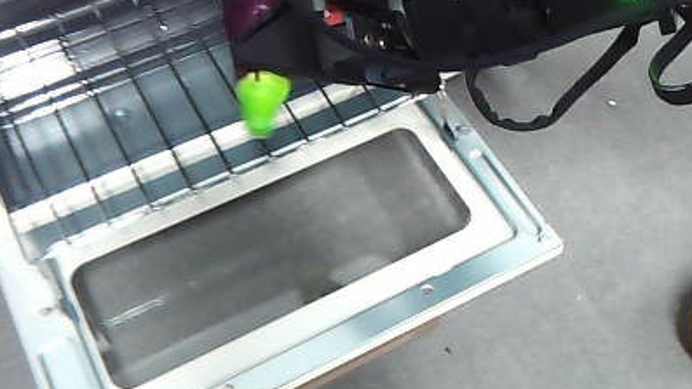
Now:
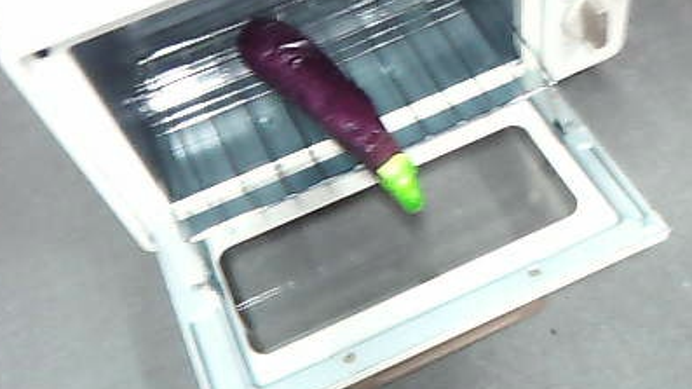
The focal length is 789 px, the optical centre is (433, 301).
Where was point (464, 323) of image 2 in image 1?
[354, 349]
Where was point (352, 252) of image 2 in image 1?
[228, 264]
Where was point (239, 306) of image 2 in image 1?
[97, 330]
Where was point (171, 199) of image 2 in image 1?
[11, 208]
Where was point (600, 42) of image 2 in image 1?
hidden
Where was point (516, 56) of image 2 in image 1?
hidden
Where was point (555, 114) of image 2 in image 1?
[444, 117]
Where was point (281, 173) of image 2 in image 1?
[140, 178]
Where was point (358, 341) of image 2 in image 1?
[238, 370]
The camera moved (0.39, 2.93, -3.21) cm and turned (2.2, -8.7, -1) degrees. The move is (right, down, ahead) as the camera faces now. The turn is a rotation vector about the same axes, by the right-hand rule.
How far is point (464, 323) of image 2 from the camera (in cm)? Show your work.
In image 1: (354, 349)
Lens distortion: small
With the camera's turn undone = (354, 349) rotated by (-2.2, 8.7, 1) degrees = (473, 379)
Parallax in y = 379 - 323 = 56 px
Pixels from centre = 379 - 301 = 78 px
Depth = (focal length · move down - pixels from centre · move ahead) / parallax = (789 · 2.93 - 78 · (-3.21)) / 56 = (2311.77 - (-250.38)) / 56 = 2562.15 / 56 = 45.8 cm
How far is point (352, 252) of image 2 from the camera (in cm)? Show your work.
In image 1: (228, 264)
Lens distortion: small
With the camera's turn undone = (228, 264) rotated by (-2.2, 8.7, 1) degrees = (353, 293)
Parallax in y = 293 - 252 = 41 px
Pixels from centre = 293 - 301 = -8 px
Depth = (focal length · move down - pixels from centre · move ahead) / parallax = (789 · 2.93 - (-8) · (-3.21)) / 41 = (2311.77 - 25.68) / 41 = 2286.09 / 41 = 55.8 cm
